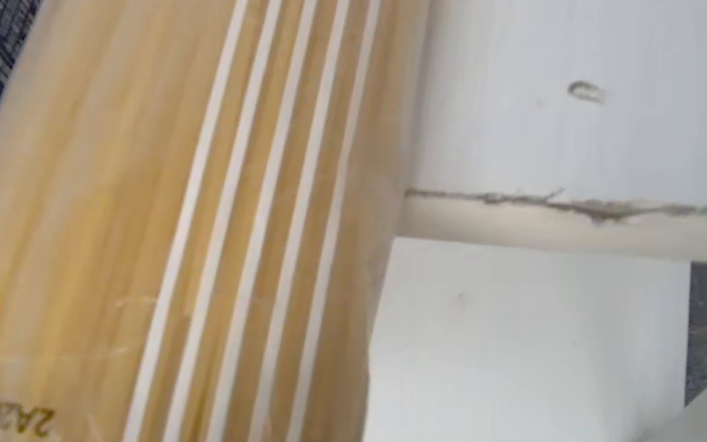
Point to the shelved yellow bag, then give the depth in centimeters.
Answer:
[164, 213], 9.1 centimeters

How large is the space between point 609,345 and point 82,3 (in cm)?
35.5

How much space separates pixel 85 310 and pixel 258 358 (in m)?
0.03

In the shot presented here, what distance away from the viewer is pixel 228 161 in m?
0.10

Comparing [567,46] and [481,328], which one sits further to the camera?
[481,328]

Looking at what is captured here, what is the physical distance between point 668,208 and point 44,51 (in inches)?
4.42

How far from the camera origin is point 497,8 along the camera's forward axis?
14.0cm

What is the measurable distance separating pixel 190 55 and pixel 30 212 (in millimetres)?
35

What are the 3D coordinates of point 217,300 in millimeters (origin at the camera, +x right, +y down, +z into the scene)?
(-20, 11, 85)

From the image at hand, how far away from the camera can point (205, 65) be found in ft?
0.34

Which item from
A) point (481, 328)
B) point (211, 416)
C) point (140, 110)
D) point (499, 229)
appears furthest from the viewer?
point (481, 328)

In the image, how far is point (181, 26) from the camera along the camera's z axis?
0.11 meters

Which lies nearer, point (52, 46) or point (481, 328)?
point (52, 46)

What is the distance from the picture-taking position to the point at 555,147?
121 millimetres

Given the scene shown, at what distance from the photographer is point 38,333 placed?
0.08m

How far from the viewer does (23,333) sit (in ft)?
0.27

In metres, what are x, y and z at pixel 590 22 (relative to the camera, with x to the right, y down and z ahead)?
(0.045, -0.035, 0.134)

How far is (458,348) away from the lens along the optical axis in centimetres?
39.8
